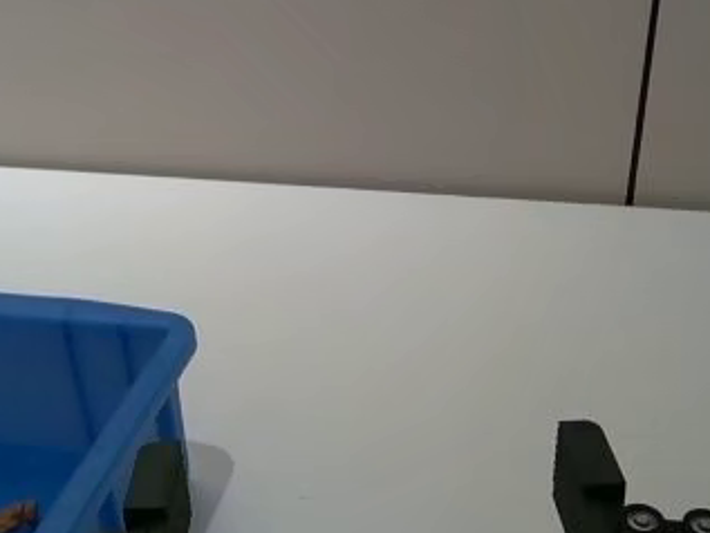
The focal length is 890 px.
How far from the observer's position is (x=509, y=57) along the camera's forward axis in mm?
512

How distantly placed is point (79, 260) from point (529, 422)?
267 millimetres

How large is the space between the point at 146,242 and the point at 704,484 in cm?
32.0

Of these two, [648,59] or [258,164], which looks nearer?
[648,59]

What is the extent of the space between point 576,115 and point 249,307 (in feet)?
0.747

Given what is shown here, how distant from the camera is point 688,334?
0.429 m

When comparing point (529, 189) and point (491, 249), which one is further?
point (529, 189)

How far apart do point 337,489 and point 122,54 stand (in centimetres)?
32.9

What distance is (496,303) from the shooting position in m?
0.454

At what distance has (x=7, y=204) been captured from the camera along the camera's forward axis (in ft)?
1.817

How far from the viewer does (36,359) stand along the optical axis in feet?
1.129

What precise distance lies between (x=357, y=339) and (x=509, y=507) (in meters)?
0.121

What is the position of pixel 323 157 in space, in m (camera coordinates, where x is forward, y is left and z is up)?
(0.569, 0.020, 0.071)

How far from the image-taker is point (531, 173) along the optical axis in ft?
1.803

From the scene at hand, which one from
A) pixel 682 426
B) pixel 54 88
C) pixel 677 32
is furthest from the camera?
pixel 54 88

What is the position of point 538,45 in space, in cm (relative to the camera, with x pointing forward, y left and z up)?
(50.5, -10.6, 12.8)

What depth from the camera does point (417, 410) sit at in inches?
15.41

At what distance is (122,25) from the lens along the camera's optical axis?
0.540m

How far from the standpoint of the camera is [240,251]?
502mm

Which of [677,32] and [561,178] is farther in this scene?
[561,178]

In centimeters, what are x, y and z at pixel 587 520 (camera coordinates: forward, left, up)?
(15.5, -4.0, -4.4)

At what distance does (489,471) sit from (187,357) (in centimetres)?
13.4

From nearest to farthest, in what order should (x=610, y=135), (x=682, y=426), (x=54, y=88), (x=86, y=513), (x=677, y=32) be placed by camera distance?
1. (x=86, y=513)
2. (x=682, y=426)
3. (x=677, y=32)
4. (x=610, y=135)
5. (x=54, y=88)
